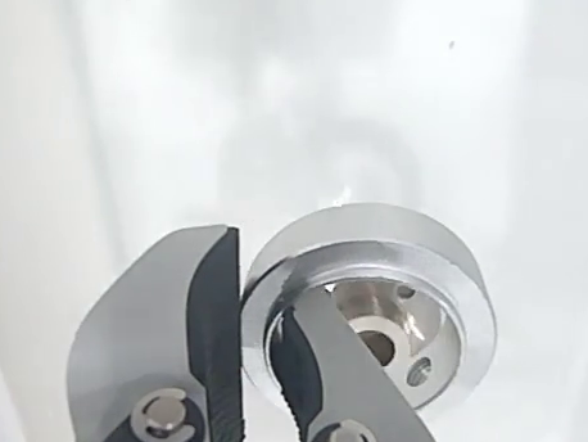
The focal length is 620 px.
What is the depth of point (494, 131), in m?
0.20
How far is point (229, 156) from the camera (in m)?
0.21
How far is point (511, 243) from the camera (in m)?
0.22
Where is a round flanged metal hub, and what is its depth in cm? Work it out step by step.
Location: (403, 280)
Endpoints: (243, 299), (492, 309)
Span in the image = sqrt((492 - 243)^2 + (309 - 299)^2) = 249 px
Physical span ≈ 5.1 cm
Depth = focal length * physical span / span in the image = 620 * 5.1 / 249 = 12.7 cm
